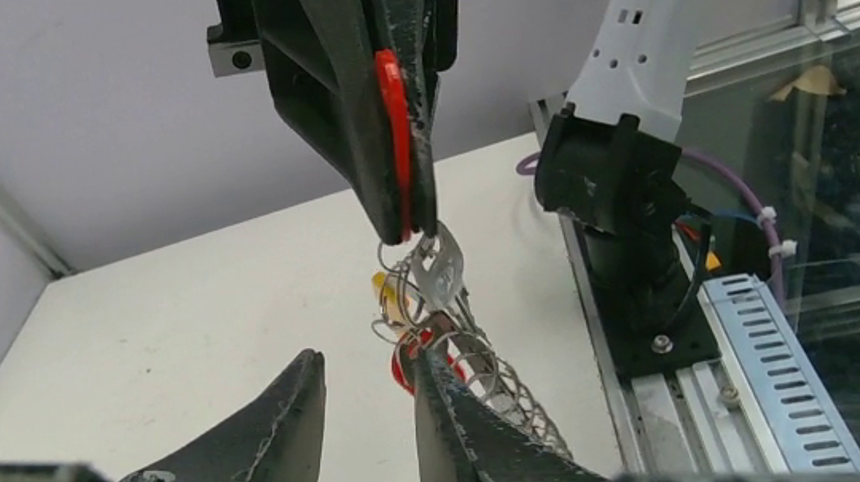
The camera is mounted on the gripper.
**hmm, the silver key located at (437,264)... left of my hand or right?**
That's right.

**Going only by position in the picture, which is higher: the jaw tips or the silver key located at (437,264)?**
The silver key located at (437,264) is higher in the picture.

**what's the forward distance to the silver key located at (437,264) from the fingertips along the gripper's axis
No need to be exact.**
Around 3cm to go.

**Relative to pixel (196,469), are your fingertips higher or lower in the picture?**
In the picture, the fingertips appear higher than pixel (196,469).

